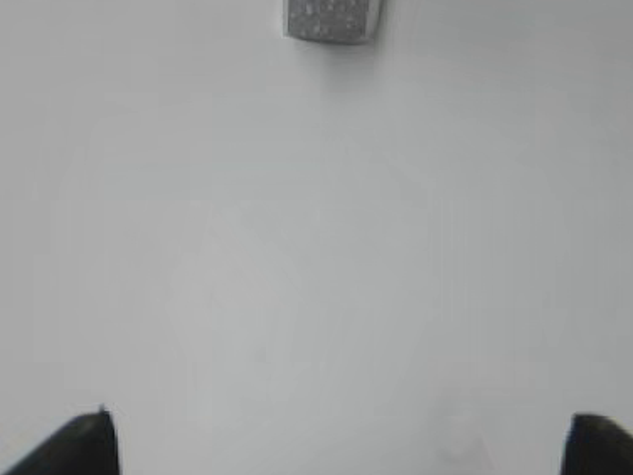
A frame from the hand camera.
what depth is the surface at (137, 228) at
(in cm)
about 34.1 cm
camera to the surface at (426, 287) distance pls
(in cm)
about 33.7 cm
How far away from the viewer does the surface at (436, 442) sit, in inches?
about 12.5 in
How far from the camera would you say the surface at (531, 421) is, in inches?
about 12.6 in
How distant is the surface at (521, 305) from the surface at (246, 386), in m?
about 0.116 m
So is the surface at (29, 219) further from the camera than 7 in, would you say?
yes
